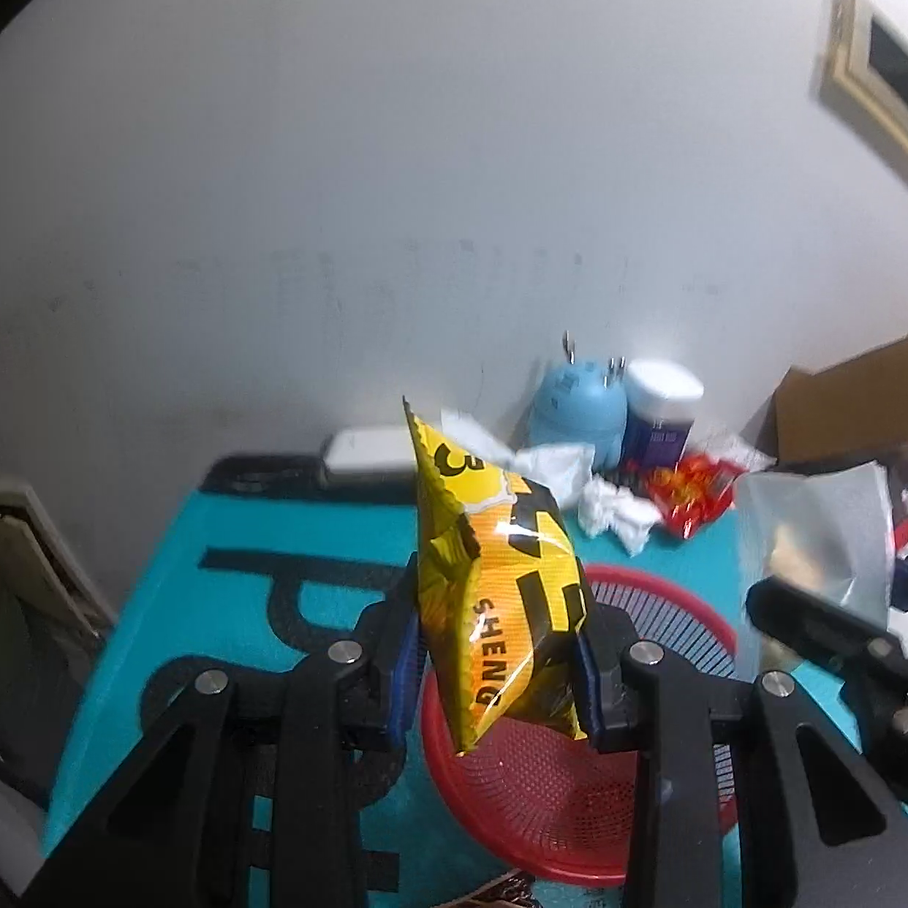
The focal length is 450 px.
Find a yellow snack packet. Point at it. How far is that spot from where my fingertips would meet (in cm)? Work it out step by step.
Where the fingertips would meet: at (488, 568), depth ≈ 13.1 cm
Yellow snack packet: at (502, 605), depth ≈ 8.3 cm
Forward = object depth − fingertip depth = 8.3 − 13.1 = -4.8 cm
Right of the fingertips ≈ 0.3 cm
Down from the fingertips ≈ -0.5 cm
Total distance = √(forward² + right² + down²) = √((-4.8)² + 0.3² + (-0.5)²) = 4.8 cm
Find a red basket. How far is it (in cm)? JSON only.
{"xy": [547, 803], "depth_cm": 17.9}
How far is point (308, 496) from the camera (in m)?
0.365
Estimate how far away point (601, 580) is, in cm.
25.1
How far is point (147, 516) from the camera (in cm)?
47.3
